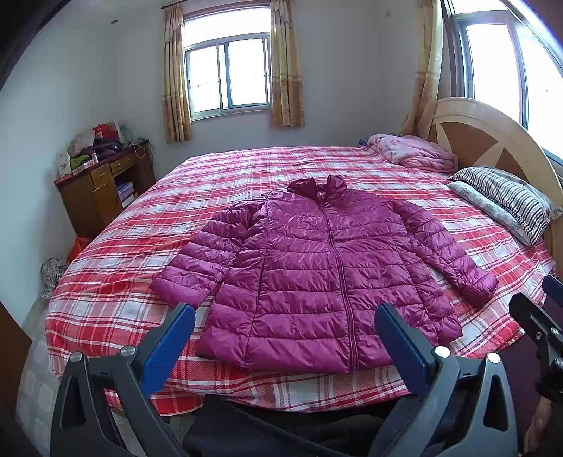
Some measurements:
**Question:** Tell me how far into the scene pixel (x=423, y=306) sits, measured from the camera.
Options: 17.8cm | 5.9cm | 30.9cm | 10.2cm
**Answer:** 30.9cm

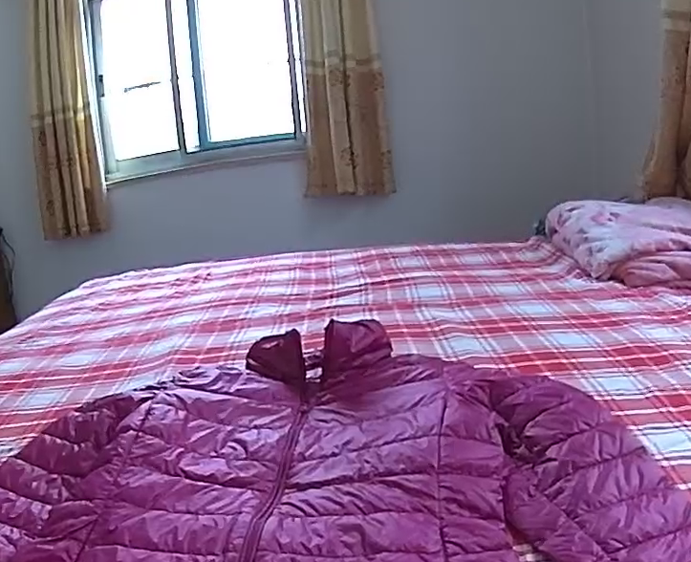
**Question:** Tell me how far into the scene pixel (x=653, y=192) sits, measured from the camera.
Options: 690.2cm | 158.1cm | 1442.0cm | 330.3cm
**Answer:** 158.1cm

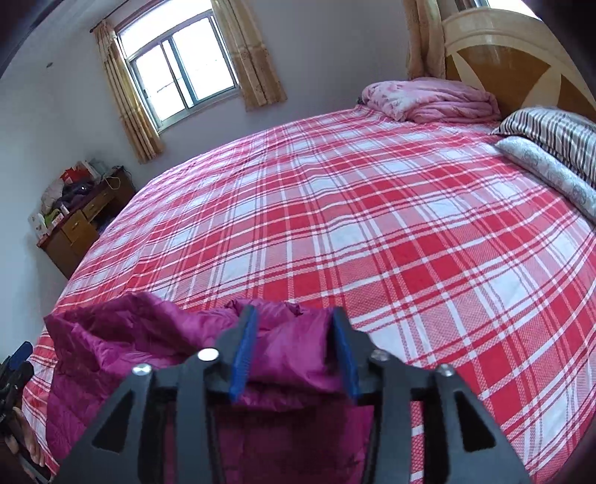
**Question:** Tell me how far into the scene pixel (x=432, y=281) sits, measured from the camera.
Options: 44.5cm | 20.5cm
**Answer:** 20.5cm

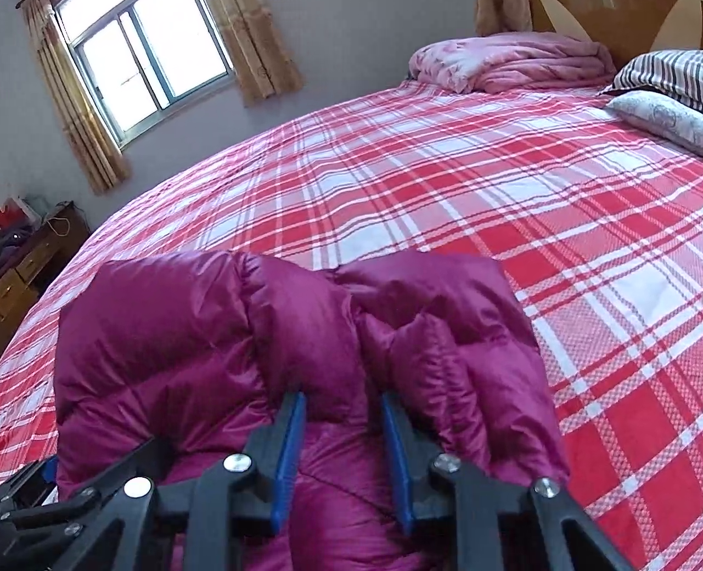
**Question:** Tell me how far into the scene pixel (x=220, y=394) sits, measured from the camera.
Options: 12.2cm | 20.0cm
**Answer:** 12.2cm

